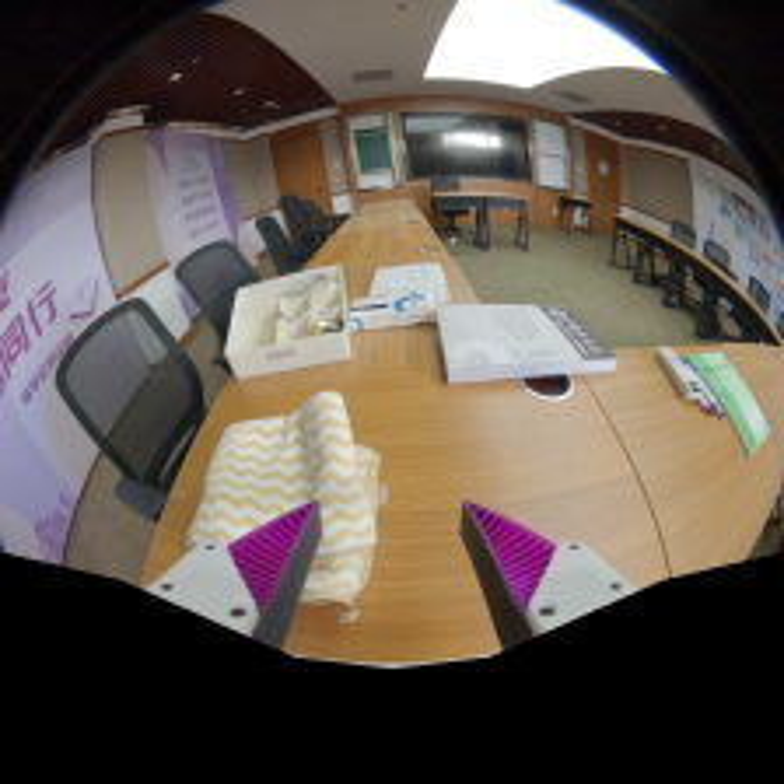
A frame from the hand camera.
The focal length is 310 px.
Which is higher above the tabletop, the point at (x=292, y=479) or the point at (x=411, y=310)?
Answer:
The point at (x=292, y=479).
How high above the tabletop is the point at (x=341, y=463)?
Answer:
8.1 cm.
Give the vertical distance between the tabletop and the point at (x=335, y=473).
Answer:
8.0 cm.
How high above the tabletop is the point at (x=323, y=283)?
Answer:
9.8 cm.
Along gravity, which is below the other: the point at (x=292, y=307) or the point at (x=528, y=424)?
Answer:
The point at (x=528, y=424).
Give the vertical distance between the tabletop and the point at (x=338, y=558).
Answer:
5.1 cm.
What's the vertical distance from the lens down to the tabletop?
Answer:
27.7 cm.
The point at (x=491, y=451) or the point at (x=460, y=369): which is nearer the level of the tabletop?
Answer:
The point at (x=491, y=451).
